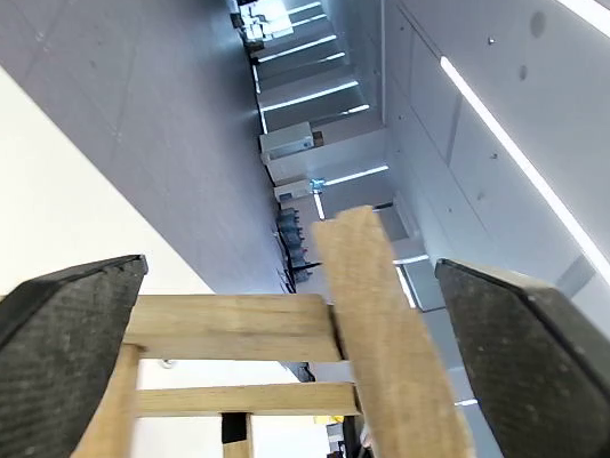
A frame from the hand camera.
The spot at pixel (90, 176) is at a depth of 355 mm.
The depth of the spot at pixel (304, 308) is 97 mm.
Between the spot at pixel (103, 276) and the spot at pixel (90, 176), the distance is 335 mm.
The scene depth at the spot at pixel (388, 396) is 75 mm.
The camera is separated from the spot at pixel (386, 313) by 84 mm.
The estimated depth of the spot at pixel (21, 416) from the camera is 47 mm.
The actual distance between the spot at pixel (21, 416) and the spot at pixel (150, 322) is close to 49 mm.
